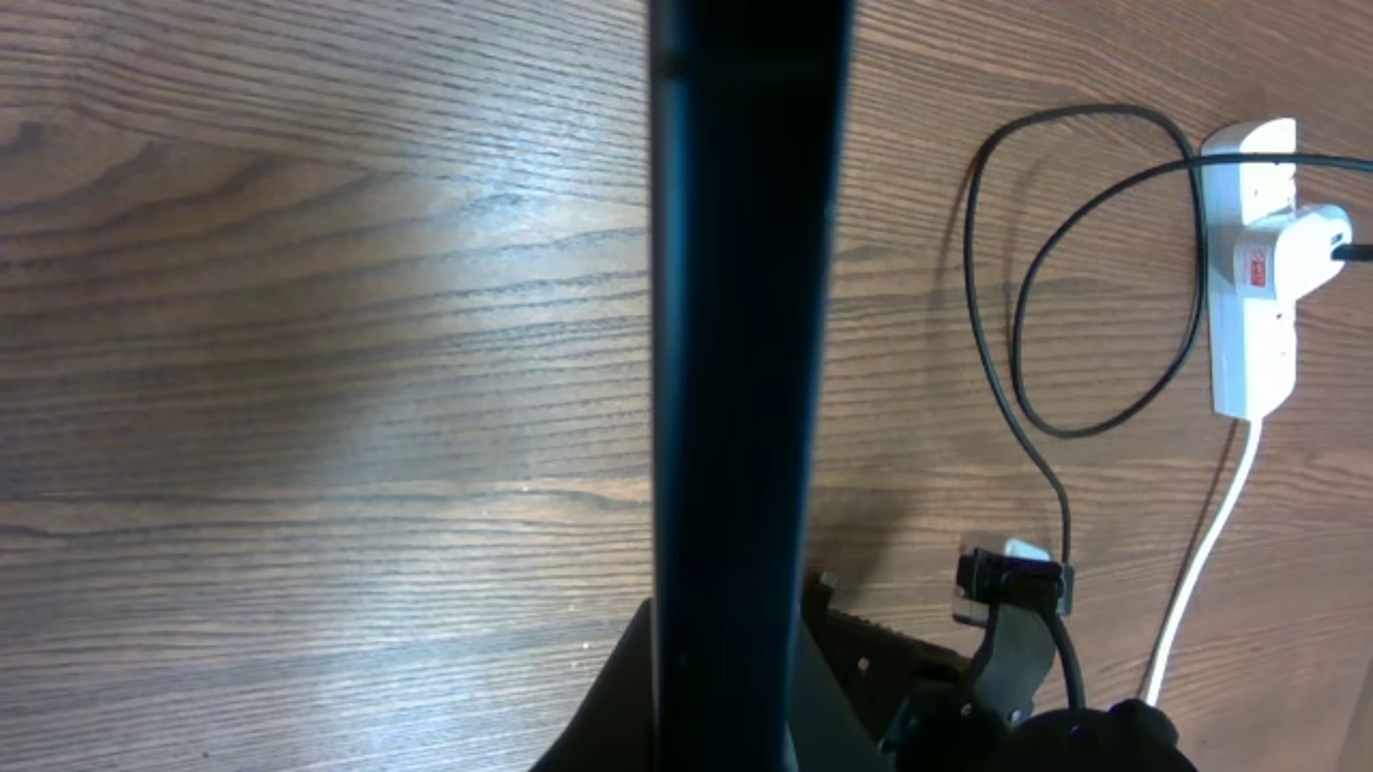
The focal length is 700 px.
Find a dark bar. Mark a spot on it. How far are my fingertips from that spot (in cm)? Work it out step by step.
Where the fingertips would meet: at (681, 633), depth ≈ 9.5 cm
Dark bar: at (745, 56), depth ≈ 4.0 cm
Forward = object depth − fingertip depth = 4.0 − 9.5 = -5.5 cm
Right of the fingertips ≈ 0.4 cm
Down from the fingertips ≈ -5.3 cm
Total distance = √(forward² + right² + down²) = √((-5.5)² + 0.4² + (-5.3)²) = 7.6 cm
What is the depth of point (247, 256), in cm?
24.2
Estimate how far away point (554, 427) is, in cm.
30.3
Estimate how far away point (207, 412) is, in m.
0.247
